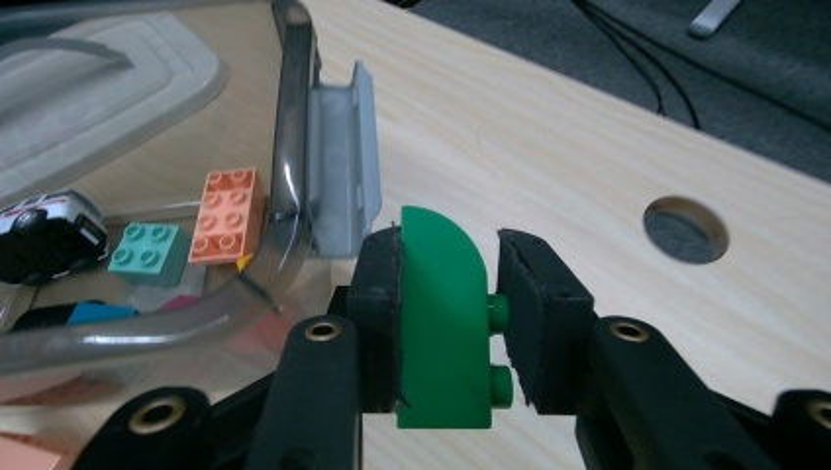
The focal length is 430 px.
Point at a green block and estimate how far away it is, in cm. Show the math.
Position in the image: (453, 386)
Endpoints: (455, 426), (459, 229)
Size in the image = sqrt((459 - 455)^2 + (426 - 229)^2) = 197 px
Actual size ≈ 4.2 cm
Depth = focal length * actual size / size in the image = 430 * 4.2 / 197 = 9.2 cm
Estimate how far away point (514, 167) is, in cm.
29.4
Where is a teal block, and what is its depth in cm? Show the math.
Position in the image: (147, 261)
Endpoints: (145, 282), (153, 224)
Size in the image = sqrt((153 - 145)^2 + (282 - 224)^2) = 59 px
Actual size ≈ 3.4 cm
Depth = focal length * actual size / size in the image = 430 * 3.4 / 59 = 24.8 cm
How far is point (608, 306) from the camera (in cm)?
23.9
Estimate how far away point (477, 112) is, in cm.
32.3
